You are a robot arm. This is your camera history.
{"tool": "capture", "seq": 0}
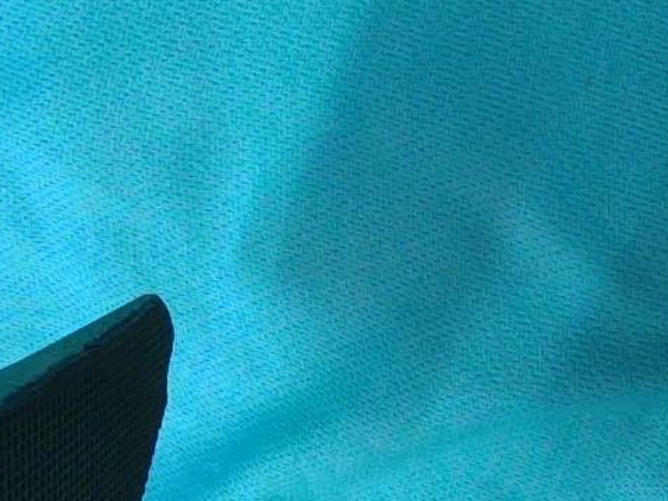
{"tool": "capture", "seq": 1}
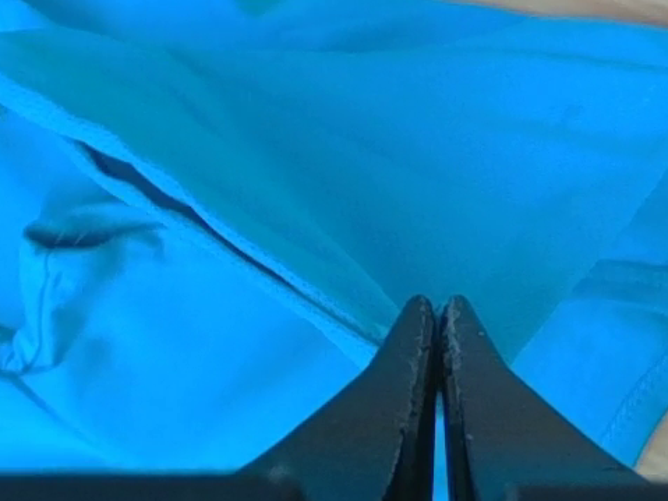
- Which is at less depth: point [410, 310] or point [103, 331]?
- Point [410, 310].
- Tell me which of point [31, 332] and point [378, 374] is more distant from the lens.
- Point [31, 332].
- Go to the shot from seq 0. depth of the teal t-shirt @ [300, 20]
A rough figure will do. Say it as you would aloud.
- One hundred forty-two millimetres.
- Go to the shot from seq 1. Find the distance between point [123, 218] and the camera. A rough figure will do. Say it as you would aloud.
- Three hundred five millimetres.
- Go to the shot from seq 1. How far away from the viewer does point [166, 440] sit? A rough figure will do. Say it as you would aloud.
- Three hundred fourteen millimetres.
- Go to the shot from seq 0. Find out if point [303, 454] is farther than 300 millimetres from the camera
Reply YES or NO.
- NO.
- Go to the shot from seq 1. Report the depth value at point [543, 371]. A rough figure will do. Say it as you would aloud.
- Two hundred eighty-seven millimetres.
